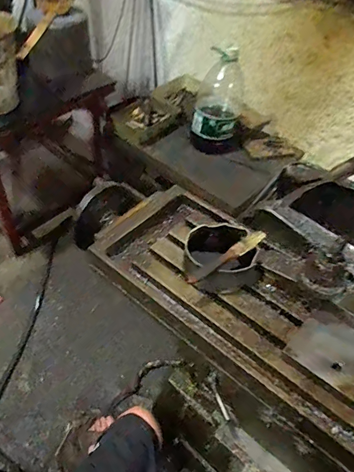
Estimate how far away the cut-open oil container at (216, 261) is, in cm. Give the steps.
Opposite edges: (183, 251), (258, 251)
Real size parallel to the image plane ≈ 12.0 cm
Size in the image = 258 − 183 = 75 px
Focal length ≈ 380 px
Depth = focal length × real size ÷ size in the image = 380 × 12.0 ÷ 75 = 60.8 cm
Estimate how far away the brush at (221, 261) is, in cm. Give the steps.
Opposite edges: (186, 282), (264, 233)
Real size parallel to the image plane ≈ 13.9 cm
Size in the image = √((264 − 186)² + (282 − 233)²) = 92 px
Depth = focal length × real size ÷ size in the image = 380 × 13.9 ÷ 92 = 57.4 cm
